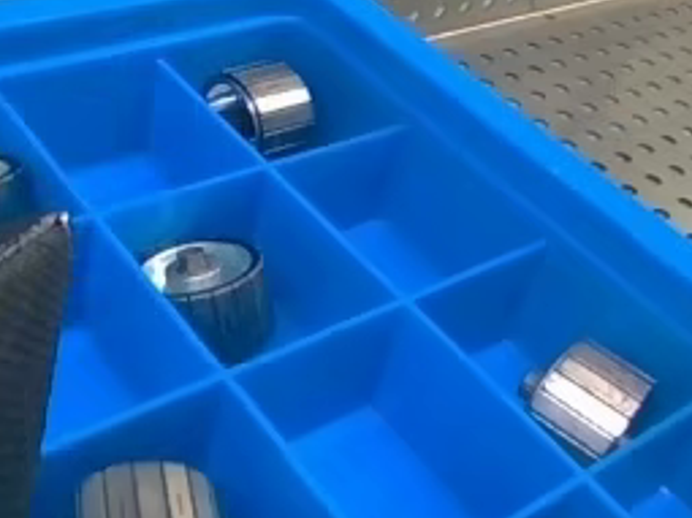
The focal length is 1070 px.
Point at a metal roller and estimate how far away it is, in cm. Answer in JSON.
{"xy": [590, 397], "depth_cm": 23.5}
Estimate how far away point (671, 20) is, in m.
0.493
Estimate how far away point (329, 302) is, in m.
0.262
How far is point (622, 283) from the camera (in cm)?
25.7
